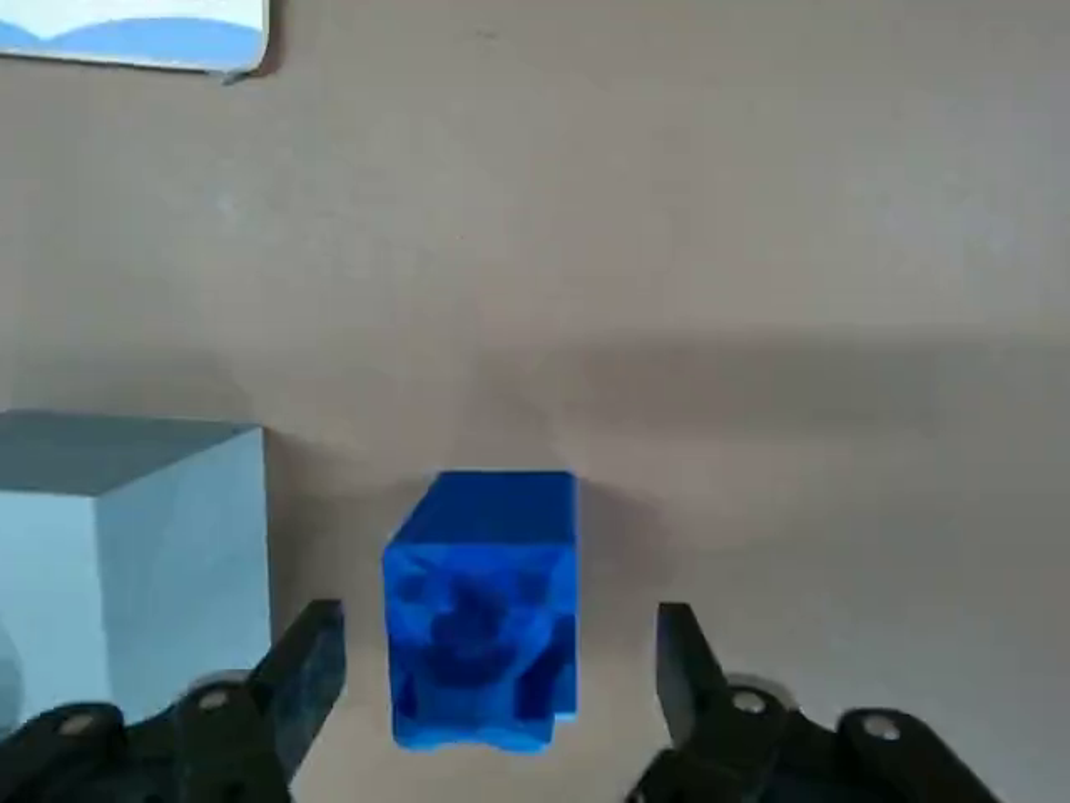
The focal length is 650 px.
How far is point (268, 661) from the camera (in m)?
0.115
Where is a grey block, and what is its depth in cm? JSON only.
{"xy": [136, 536], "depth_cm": 15.4}
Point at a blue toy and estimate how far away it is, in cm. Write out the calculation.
Location: (480, 606)
Edges: (385, 612), (577, 612)
Apparent span = 577 − 385 = 192 px
True span ≈ 4.3 cm
Distance = focal length × true span ÷ apparent span = 650 × 4.3 ÷ 192 = 14.6 cm
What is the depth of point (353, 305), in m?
0.206
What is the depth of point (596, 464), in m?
0.212
